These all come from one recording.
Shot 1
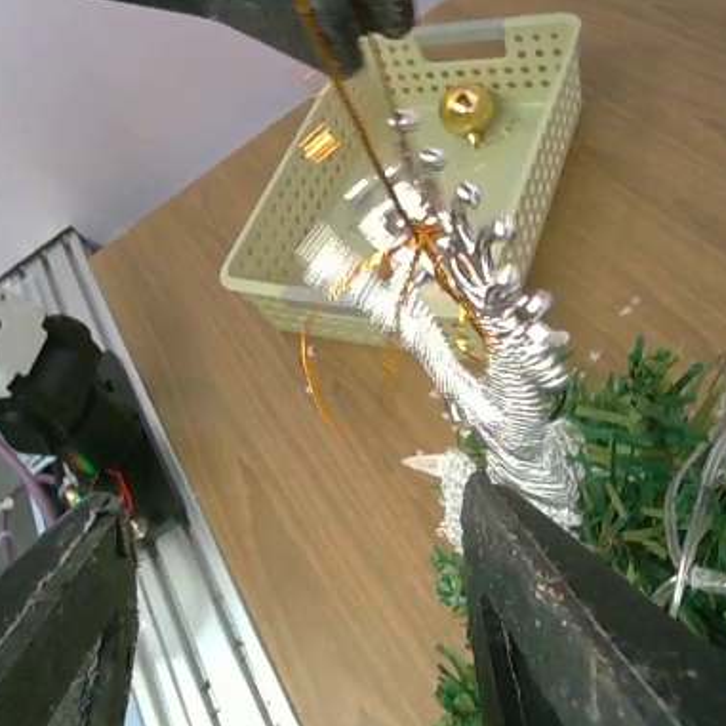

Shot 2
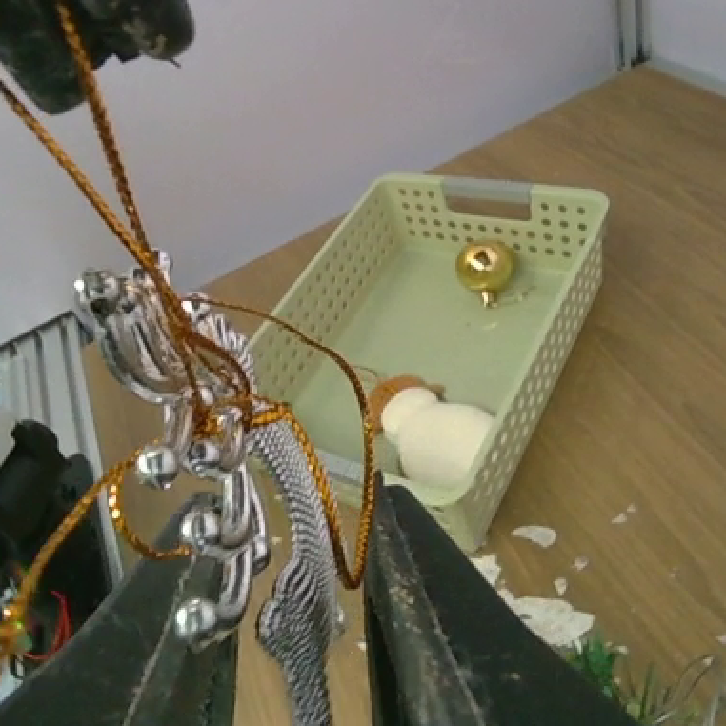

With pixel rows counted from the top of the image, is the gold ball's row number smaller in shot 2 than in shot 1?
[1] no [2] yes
1
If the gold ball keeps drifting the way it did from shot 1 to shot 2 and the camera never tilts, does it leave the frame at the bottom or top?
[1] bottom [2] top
1
